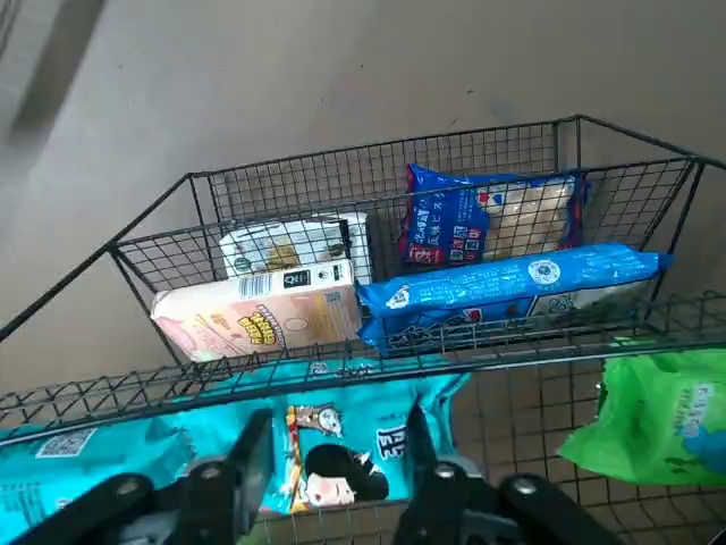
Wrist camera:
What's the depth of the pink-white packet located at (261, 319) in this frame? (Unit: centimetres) About 34.3 cm.
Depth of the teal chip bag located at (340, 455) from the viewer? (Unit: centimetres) About 14.7 cm.
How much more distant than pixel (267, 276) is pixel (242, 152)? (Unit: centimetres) About 16.8 cm.
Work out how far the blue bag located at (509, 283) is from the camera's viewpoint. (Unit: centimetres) About 32.0 cm.
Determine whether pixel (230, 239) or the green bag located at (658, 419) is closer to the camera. The green bag located at (658, 419).
